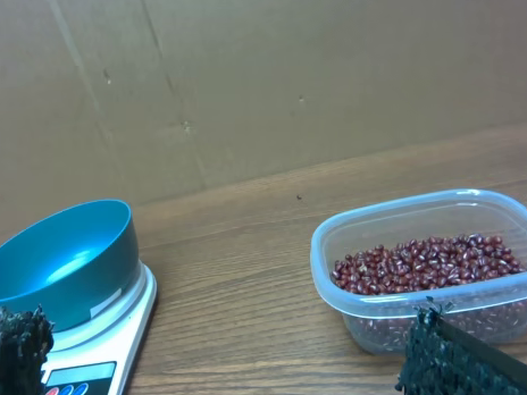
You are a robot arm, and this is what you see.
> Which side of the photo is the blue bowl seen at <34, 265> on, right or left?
Left.
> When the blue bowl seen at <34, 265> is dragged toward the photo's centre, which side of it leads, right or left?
Right.
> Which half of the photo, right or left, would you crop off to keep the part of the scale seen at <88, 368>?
Right.
